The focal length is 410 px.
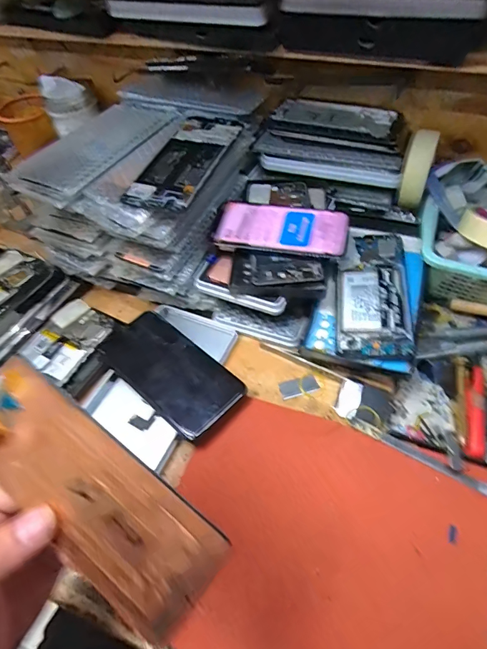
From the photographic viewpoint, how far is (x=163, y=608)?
7.48 inches

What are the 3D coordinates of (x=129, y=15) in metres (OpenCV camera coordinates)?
(-0.120, -0.326, 0.427)

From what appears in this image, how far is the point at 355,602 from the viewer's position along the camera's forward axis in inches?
11.77

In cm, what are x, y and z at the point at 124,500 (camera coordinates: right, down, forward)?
(-5.9, 8.7, 20.0)

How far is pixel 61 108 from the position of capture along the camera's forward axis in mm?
583

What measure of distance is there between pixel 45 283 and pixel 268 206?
28.0cm

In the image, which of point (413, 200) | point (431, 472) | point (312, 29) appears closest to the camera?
point (431, 472)

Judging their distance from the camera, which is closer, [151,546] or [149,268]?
[151,546]

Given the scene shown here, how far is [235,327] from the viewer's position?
45.7 centimetres

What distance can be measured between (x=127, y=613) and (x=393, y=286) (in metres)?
0.347

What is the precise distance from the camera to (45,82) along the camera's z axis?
57.4cm

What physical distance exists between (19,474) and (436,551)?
0.301 m

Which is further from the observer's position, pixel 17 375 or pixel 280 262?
pixel 280 262

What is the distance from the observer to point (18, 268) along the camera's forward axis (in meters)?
0.488

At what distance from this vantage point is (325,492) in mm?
349

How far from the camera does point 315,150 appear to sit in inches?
18.55

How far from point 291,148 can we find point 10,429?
16.07 inches

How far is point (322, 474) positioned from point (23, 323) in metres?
0.366

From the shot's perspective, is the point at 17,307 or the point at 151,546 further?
the point at 17,307

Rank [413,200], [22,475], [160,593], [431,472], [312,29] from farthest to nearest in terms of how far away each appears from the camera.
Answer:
[413,200], [312,29], [431,472], [22,475], [160,593]

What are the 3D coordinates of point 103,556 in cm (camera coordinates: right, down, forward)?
(-7.0, 11.7, 20.5)

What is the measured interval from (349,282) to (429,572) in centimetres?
26.2

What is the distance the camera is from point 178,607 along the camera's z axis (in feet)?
0.628
